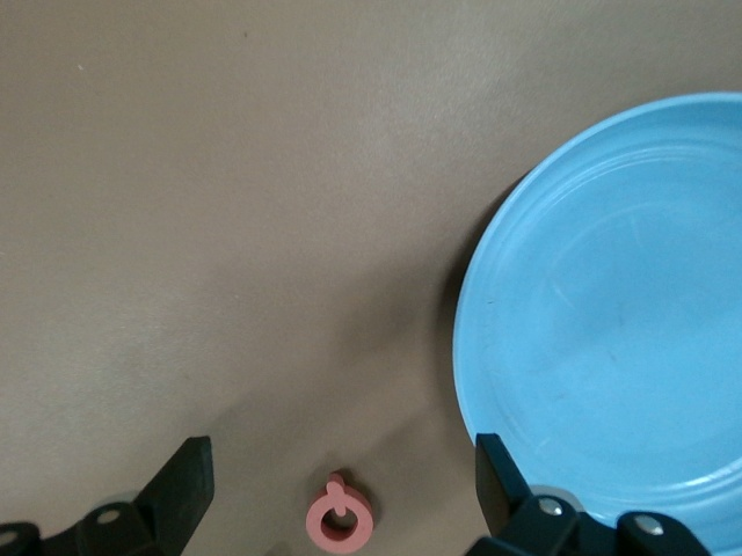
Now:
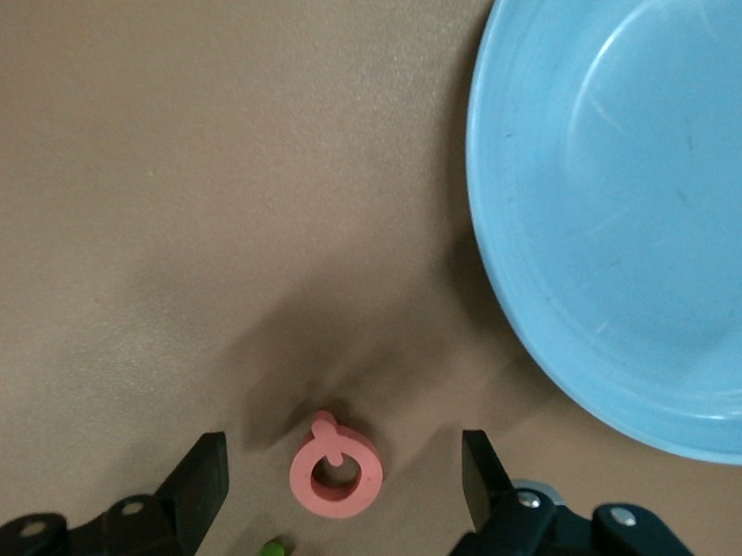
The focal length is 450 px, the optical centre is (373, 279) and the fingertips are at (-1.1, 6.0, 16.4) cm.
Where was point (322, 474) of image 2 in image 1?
[329, 519]
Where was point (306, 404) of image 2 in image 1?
[325, 467]
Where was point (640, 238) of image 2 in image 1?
[579, 382]
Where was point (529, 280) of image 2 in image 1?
[493, 404]
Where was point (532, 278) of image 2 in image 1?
[496, 402]
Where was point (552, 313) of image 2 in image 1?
[509, 427]
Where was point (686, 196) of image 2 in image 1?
[616, 357]
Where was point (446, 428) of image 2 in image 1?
[423, 497]
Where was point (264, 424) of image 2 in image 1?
[292, 477]
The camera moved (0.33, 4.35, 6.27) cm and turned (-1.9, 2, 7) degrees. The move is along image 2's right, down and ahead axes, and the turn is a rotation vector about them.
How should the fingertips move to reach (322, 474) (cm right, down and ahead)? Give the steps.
Match in image 1: (329, 519)
Lens distortion: small
Corrected for the turn = (329, 519) rotated by (1.9, -2, -7) degrees = (342, 505)
Disparity in y = 505 - 474 = 31 px
Pixels from centre = 505 - 279 = 226 px
Depth = (focal length * move down - pixels from centre * move ahead) / disparity = (450 * 4.35 - 226 * 6.27) / 31 = (1957.5 - 1417.02) / 31 = 540.48 / 31 = 17.4 cm
Right of the camera = (x - centre x) * depth / focal length = (322 - 373) * 17.4 / 450 = -2.0 cm
Down from the camera = (y - centre y) * depth / focal length = (474 - 279) * 17.4 / 450 = 7.5 cm
Offset = (right, down, depth) - fingertips = (-2.0, 7.5, 17.4) - (-1.1, 6.0, 16.4) = (-0.9, 1.5, 1.0) cm
Would closing now pinch that exact spot? maybe
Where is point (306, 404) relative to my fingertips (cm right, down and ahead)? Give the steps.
Match in image 1: (325, 467)
Lens distortion: small
Corrected for the turn = (325, 467) rotated by (1.9, -2, -7) degrees = (332, 456)
Disparity in y = 456 - 404 = 52 px
Pixels from centre = 456 - 279 = 177 px
Depth = (focal length * move down - pixels from centre * move ahead) / disparity = (450 * 4.35 - 177 * 6.27) / 52 = (1957.5 - 1109.79) / 52 = 847.71 / 52 = 16.3 cm
Right of the camera = (x - centre x) * depth / focal length = (306 - 373) * 16.3 / 450 = -2.4 cm
Down from the camera = (y - centre y) * depth / focal length = (404 - 279) * 16.3 / 450 = 4.5 cm
Offset = (right, down, depth) - fingertips = (-2.4, 4.5, 16.3) - (-1.1, 6.0, 16.4) = (-1.3, -1.5, -0.1) cm
Would closing now pinch that exact spot? maybe
